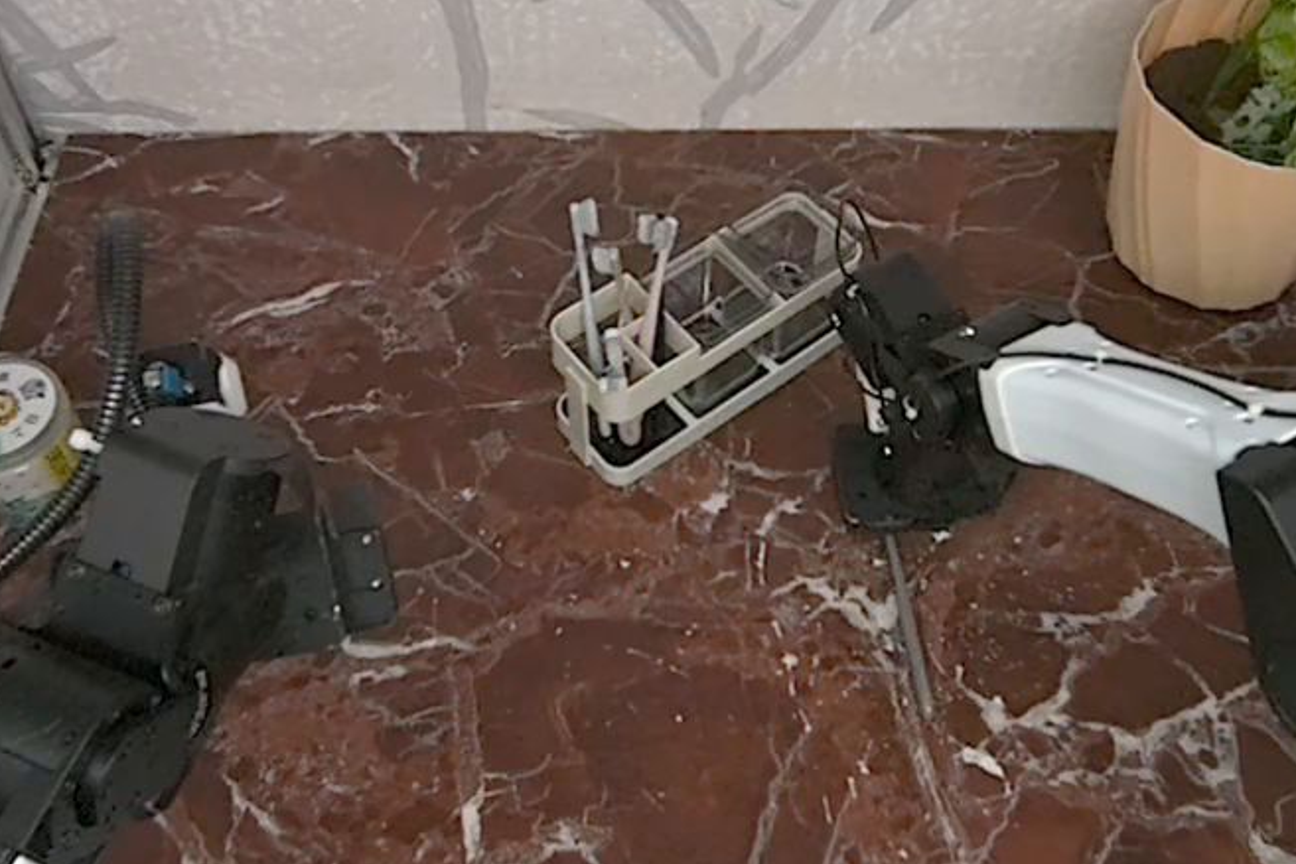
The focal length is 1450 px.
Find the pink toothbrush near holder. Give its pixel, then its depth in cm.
(657, 229), 92.4 cm
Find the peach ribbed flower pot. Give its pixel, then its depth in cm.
(1208, 219), 102.9 cm
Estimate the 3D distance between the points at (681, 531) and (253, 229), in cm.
44.3
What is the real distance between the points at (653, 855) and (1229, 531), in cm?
44.6
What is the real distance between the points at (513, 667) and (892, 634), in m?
0.25
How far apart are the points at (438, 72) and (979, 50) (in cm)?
45.4
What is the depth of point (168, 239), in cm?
117.4
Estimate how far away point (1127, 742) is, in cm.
90.4
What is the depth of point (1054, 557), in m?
0.99
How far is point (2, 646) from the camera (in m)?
0.50
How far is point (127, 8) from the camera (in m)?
1.17
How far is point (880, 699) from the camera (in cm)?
92.2
